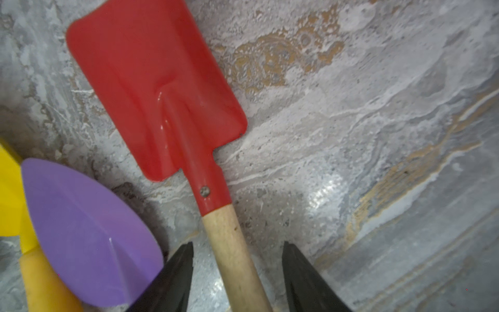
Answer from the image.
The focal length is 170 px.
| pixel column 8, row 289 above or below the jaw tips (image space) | Below |
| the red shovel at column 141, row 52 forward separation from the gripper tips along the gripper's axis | 4 centimetres |
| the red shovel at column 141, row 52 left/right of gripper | Left |
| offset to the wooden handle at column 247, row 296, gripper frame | 0 centimetres to the right / 0 centimetres down / 2 centimetres back |
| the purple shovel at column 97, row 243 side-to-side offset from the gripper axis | 9 centimetres to the left |
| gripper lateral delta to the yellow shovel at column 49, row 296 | 12 centimetres to the left |
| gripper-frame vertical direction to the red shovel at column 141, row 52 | Up |
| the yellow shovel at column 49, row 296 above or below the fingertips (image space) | Below |
